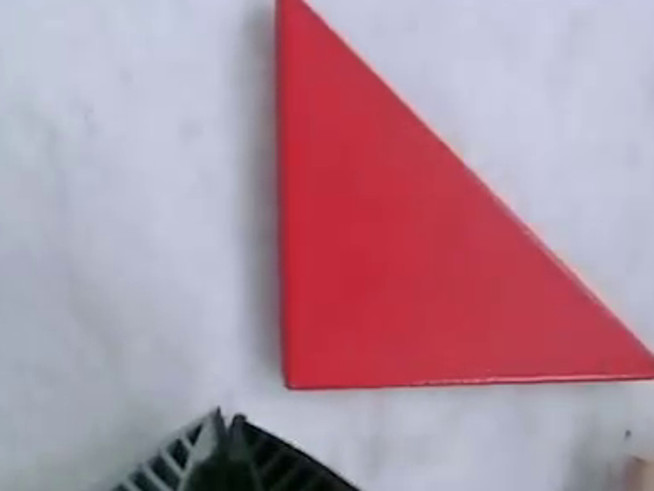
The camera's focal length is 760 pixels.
How far into the scene is the large red triangle at column 410, row 253, counting from the camera? Roughly is fine. Approximately 13 centimetres.
is the spot at column 491, row 49 further away than 30 centimetres from cam
True or false? False.
Estimate the distance from the camera to the spot at column 466, row 321. Roughly is fine. Approximately 13 centimetres.
Does the spot at column 226, row 19 lie beyond 6.4 centimetres of the camera? True or false? True.
In three-dimensional space, how far apart are the spot at column 423, row 434 and the large red triangle at column 410, row 253? Roughly is fine. Approximately 3 centimetres.
Now find how far the spot at column 466, row 321 is from the spot at column 491, row 49. Roughly is fine. Approximately 5 centimetres.
